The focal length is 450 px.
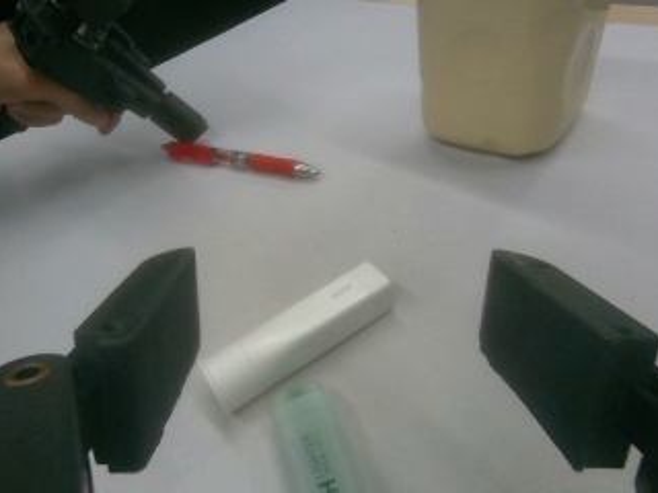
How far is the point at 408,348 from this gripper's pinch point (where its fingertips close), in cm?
9.8

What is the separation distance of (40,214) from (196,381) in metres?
0.220

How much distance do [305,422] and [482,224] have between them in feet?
0.465

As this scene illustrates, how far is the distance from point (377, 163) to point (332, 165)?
0.100ft

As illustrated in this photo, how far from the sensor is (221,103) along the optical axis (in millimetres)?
407

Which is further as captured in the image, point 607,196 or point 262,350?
point 607,196

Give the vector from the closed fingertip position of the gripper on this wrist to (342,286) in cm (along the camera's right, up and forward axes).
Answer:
(0.4, -1.1, 8.7)

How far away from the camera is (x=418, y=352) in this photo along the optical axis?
19.5 centimetres

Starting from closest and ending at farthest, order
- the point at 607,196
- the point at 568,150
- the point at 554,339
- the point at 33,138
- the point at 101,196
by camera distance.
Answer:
the point at 554,339
the point at 607,196
the point at 568,150
the point at 101,196
the point at 33,138

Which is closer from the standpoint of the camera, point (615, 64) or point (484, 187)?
point (484, 187)

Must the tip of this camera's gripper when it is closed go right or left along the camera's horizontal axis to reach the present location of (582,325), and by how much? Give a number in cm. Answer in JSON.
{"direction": "right", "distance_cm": 3.9}

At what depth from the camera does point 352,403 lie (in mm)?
183

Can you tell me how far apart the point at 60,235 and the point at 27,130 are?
215 millimetres

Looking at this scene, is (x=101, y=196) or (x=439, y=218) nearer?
(x=439, y=218)

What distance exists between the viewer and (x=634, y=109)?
294 millimetres

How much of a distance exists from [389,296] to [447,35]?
5.73 inches

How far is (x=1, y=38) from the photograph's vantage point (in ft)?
0.916

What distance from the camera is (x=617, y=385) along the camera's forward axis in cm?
7.0

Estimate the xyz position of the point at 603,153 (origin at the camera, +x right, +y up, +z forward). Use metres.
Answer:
(0.159, 0.054, 0.269)

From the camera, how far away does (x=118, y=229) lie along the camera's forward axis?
0.971 ft

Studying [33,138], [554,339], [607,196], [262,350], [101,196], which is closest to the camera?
[554,339]

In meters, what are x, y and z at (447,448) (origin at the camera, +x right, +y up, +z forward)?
(0.043, -0.074, 0.165)

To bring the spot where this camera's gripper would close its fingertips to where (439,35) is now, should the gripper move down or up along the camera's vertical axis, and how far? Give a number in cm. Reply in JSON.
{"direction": "up", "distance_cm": 12.1}

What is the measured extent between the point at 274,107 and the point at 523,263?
326mm

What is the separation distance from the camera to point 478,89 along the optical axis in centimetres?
25.4

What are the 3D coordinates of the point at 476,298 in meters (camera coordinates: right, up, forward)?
(0.067, -0.024, 0.210)

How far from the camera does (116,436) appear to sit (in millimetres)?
68
